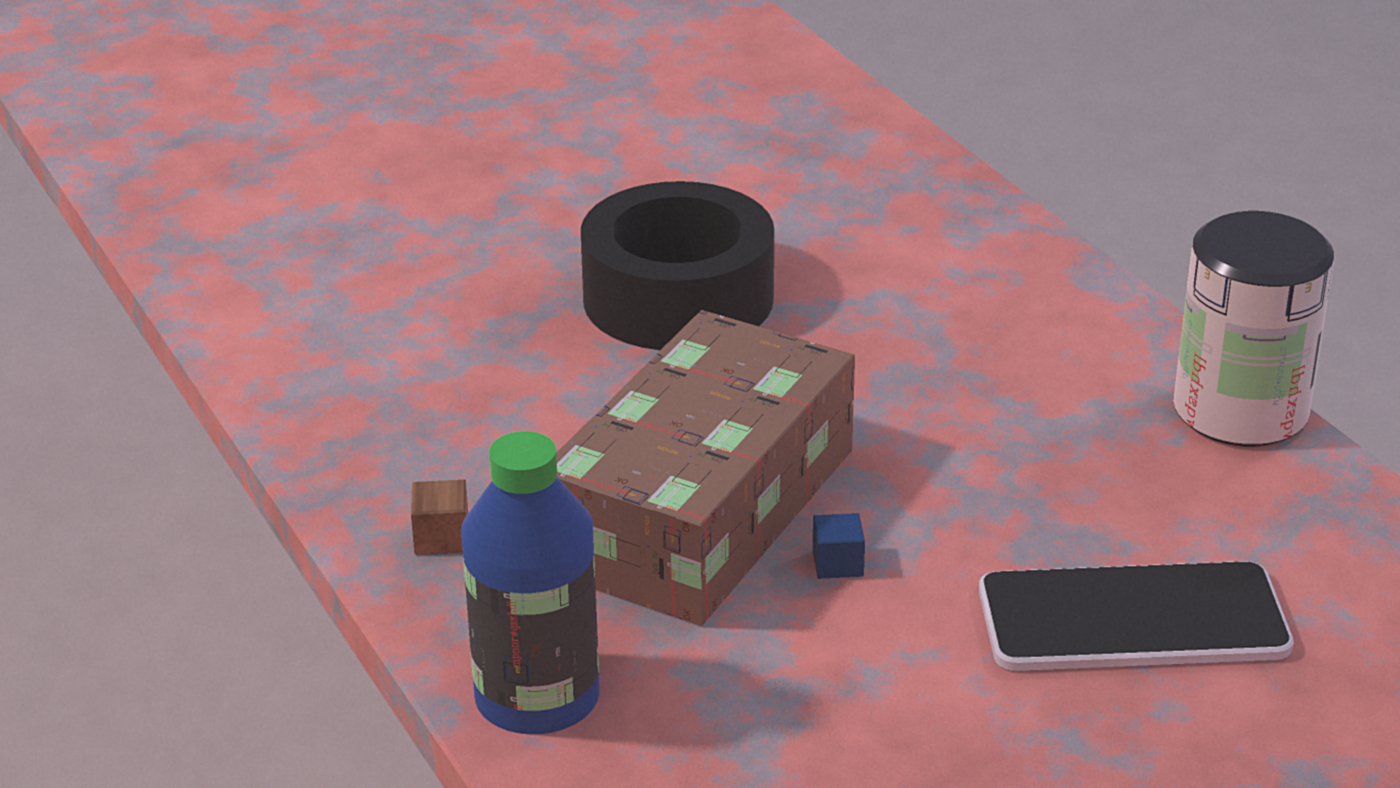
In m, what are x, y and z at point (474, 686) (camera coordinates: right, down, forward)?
(-0.107, 0.139, 1.185)

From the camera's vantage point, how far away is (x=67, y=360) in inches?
107.16

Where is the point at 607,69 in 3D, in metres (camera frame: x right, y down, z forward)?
(-0.064, -0.225, 1.736)

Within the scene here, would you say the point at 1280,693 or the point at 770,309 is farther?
the point at 770,309

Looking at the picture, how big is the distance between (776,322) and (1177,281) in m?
1.460

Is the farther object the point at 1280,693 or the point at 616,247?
the point at 616,247

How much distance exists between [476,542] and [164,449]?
1525mm

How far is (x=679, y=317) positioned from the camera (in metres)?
1.430

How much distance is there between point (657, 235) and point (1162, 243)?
151.1cm

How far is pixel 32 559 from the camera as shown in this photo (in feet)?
7.982

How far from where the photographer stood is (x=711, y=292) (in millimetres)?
1424

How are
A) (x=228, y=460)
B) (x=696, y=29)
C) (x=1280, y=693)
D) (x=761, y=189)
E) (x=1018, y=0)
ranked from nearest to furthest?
(x=1280, y=693)
(x=228, y=460)
(x=761, y=189)
(x=696, y=29)
(x=1018, y=0)

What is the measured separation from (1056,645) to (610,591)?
0.734ft

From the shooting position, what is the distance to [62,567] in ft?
7.947

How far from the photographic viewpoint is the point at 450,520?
1.275m

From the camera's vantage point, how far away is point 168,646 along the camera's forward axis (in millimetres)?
2323

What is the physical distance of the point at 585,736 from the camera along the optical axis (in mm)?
1173
